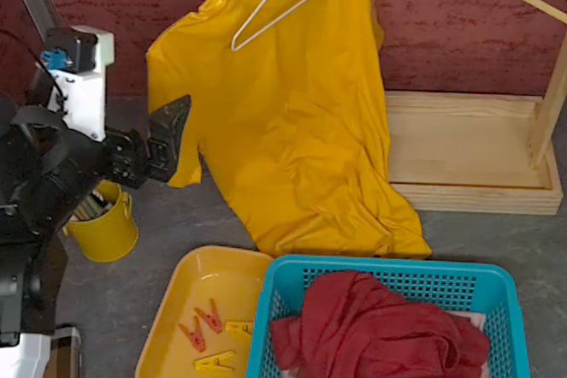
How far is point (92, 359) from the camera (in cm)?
89.7
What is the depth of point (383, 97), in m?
1.02
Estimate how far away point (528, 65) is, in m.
1.19
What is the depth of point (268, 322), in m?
0.83
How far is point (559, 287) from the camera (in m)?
0.98
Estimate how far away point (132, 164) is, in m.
0.55
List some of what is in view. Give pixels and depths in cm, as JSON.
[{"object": "yellow clothespin on pink shirt", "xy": [213, 361], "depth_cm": 88.5}, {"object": "white wire hanger", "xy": [235, 46], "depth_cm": 78.1}, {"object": "dark red t-shirt", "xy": [354, 348], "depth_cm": 76.5}, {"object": "pink clothespin on red shirt", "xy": [214, 320], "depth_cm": 92.4}, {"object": "yellow plastic tray", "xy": [194, 362], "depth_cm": 88.1}]
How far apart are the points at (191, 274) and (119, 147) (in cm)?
44.1
